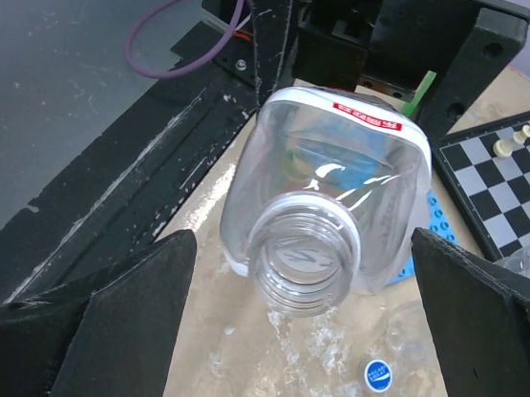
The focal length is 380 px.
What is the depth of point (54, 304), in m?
0.076
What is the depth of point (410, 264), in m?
0.405
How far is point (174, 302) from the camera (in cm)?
12.6
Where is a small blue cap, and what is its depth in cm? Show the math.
Location: (378, 373)
Endpoints: (378, 360), (378, 392)
Size in the image = 392 - 360 = 32 px
Actual size ≈ 2.8 cm
Distance = focal length × actual size / size in the image = 380 × 2.8 / 32 = 33.2 cm
